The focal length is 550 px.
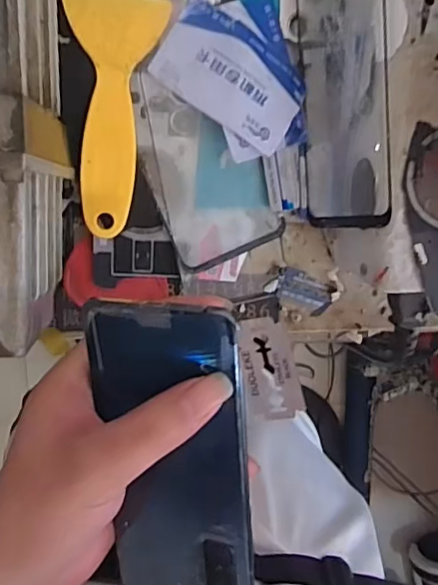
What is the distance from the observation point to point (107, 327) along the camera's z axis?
235 millimetres

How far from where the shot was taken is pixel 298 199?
349 millimetres

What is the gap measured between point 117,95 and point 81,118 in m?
0.024

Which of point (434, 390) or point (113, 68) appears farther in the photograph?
point (434, 390)

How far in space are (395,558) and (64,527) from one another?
164.7cm

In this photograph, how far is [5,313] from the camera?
0.230 m

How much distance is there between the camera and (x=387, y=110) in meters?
0.281

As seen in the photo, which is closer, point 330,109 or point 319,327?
point 330,109

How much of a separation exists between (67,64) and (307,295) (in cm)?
20.5

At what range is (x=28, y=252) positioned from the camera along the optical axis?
0.776 ft

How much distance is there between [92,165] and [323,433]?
1.235m

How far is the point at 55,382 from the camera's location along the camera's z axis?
9.80 inches

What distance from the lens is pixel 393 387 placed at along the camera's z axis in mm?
1267

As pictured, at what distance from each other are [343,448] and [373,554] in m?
1.080

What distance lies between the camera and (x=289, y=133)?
0.333 m

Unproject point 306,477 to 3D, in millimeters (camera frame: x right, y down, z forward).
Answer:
(66, 140, 420)

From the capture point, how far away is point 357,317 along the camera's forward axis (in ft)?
1.246

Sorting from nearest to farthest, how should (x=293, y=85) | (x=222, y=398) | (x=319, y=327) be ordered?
(x=222, y=398) < (x=293, y=85) < (x=319, y=327)

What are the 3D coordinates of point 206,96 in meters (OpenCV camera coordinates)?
(-0.007, -0.111, 0.313)

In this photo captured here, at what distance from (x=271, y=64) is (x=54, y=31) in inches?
4.78

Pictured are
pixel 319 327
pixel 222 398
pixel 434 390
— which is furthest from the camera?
pixel 434 390

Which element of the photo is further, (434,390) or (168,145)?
(434,390)

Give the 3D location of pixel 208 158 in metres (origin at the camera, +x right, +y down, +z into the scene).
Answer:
(-0.007, -0.083, 0.340)
